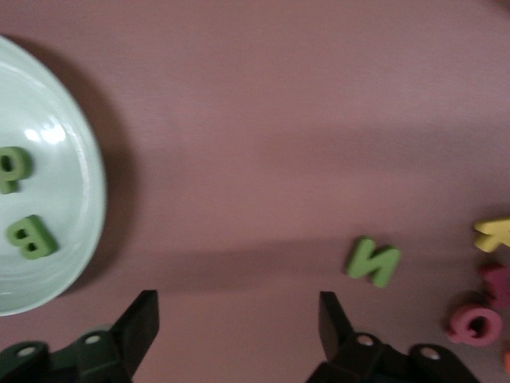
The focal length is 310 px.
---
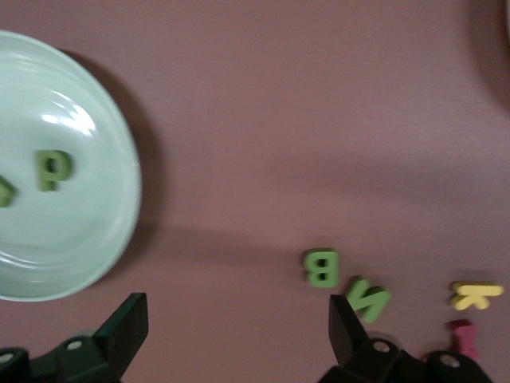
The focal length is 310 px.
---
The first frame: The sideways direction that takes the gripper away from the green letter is right.
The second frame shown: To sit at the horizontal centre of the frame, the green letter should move right.
